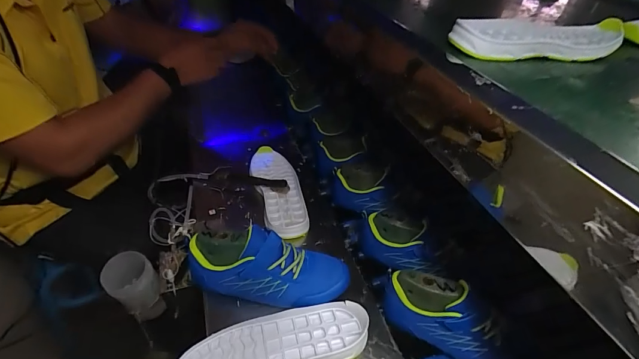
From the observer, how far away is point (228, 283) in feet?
1.594

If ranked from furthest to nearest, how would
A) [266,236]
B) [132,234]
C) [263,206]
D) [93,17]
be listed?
[132,234] → [93,17] → [263,206] → [266,236]

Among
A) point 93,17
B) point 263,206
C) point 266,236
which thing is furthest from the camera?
point 93,17

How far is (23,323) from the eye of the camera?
0.828 meters

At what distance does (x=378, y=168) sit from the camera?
2.246 ft

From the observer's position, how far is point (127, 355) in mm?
979

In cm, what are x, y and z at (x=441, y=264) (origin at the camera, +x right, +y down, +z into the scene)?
(19.9, 13.9, 56.0)

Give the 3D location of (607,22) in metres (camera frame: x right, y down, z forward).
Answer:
(0.403, -0.220, 0.480)

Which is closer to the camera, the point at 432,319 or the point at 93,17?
the point at 432,319

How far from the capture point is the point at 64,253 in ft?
2.579

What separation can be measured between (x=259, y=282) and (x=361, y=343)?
0.158m

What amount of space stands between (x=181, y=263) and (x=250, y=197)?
173 millimetres

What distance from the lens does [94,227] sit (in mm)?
793

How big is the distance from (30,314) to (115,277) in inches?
19.74

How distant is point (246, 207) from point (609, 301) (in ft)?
2.016

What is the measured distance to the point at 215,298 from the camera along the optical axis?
509 millimetres

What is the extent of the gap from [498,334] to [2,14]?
0.872m

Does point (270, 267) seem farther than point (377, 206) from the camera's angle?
No

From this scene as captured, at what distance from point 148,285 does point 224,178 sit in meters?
0.236

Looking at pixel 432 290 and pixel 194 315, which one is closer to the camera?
pixel 432 290

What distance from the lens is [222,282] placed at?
0.487 meters

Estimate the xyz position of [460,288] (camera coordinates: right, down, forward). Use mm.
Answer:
(195, 150, 475)

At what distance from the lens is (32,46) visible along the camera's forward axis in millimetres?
584
